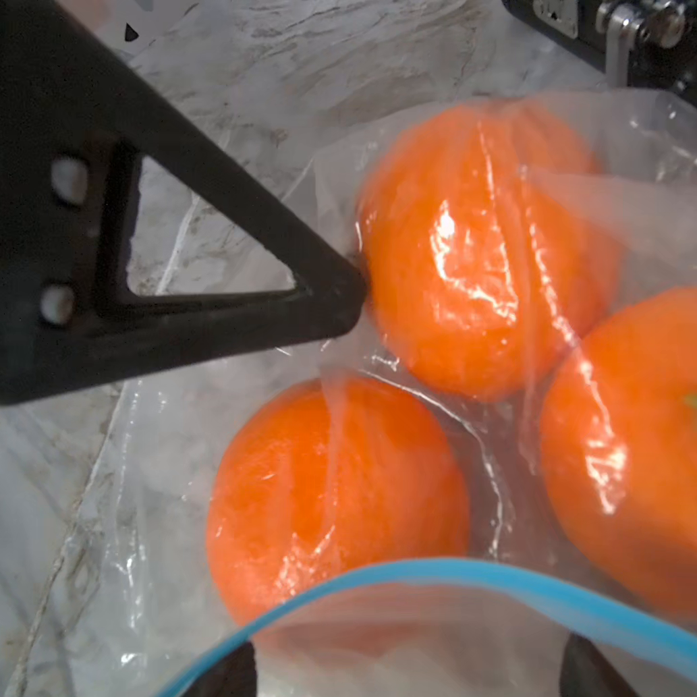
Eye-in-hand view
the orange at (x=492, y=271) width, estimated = 2.3 in
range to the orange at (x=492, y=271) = 4.4 in
